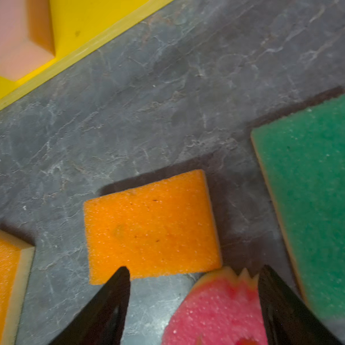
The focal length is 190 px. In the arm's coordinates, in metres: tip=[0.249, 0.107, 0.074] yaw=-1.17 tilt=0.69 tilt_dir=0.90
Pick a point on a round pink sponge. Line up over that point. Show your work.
Round pink sponge: pixel (217, 307)
Spot straight below the gripper: (212, 251)
Offset right in the image ≈ 0.008 m
Offset up in the image ≈ -0.025 m
Image right, in the arm's axes = (cos(yaw), sin(yaw)) = (cos(-1.17), sin(-1.17)) = (0.390, -0.921)
Image up, in the arm's axes = (-sin(yaw), cos(yaw)) = (0.921, 0.390)
Move = offset right × image right + offset up × image up = 0.008 × (0.390, -0.921) + (-0.025) × (0.921, 0.390) = (-0.020, -0.017) m
Goal = tip + move = (0.249, 0.107) + (-0.020, -0.017) = (0.229, 0.090) m
Length of the move = √((-0.020)² + (-0.017)²) = 0.026 m
Lined up before the move (within 0.02 m)? 0.026 ≥ 0.02, so no
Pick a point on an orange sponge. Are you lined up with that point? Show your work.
Orange sponge: pixel (151, 227)
Spot straight below the gripper: (212, 251)
Offset right in the image ≈ -0.047 m
Offset up in the image ≈ 0.014 m
Image right, in the arm's axes = (cos(yaw), sin(yaw)) = (cos(-1.17), sin(-1.17)) = (0.390, -0.921)
Image up, in the arm's axes = (-sin(yaw), cos(yaw)) = (0.921, 0.390)
Move = offset right × image right + offset up × image up = -0.047 × (0.390, -0.921) + 0.014 × (0.921, 0.390) = (-0.005, 0.049) m
Goal = tip + move = (0.249, 0.107) + (-0.005, 0.049) = (0.244, 0.156) m
Length of the move = √((-0.005)² + 0.049²) = 0.049 m
Lined up (within 0.02 m)? 0.049 ≥ 0.02, so no
